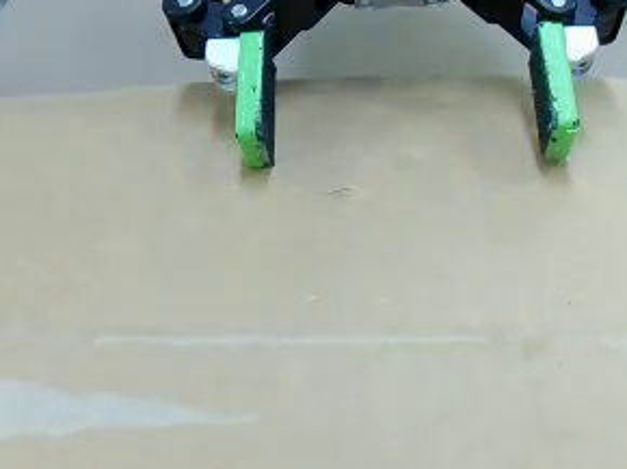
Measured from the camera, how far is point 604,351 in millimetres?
172

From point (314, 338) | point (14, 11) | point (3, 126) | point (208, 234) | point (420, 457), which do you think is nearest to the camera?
point (420, 457)

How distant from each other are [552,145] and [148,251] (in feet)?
0.388

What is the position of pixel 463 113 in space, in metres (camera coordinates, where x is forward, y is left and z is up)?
(0.252, -0.049, 0.040)

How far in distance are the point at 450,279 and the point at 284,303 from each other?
0.041 meters

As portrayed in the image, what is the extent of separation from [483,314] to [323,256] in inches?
1.71

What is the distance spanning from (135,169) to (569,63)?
0.442 ft

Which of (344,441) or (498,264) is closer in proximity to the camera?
(344,441)

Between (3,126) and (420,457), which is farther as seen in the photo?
(3,126)

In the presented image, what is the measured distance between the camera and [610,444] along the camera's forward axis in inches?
6.09

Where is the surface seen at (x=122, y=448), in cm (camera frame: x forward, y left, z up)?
(16.1, 4.1, -4.6)

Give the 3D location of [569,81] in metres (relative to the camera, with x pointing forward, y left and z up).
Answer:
(0.220, -0.075, 0.046)

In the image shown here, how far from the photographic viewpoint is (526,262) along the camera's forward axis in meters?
0.195

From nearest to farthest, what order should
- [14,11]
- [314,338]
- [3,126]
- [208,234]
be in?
[314,338] < [208,234] < [3,126] < [14,11]

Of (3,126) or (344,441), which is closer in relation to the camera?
(344,441)

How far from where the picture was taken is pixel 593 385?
0.166m

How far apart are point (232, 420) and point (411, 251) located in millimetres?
66

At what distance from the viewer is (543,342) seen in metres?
0.176

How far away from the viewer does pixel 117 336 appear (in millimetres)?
184

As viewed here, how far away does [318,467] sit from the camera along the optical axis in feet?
0.509

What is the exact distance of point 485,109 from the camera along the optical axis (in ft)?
0.833

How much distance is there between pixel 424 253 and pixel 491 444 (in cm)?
5.7

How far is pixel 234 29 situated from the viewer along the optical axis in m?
0.236
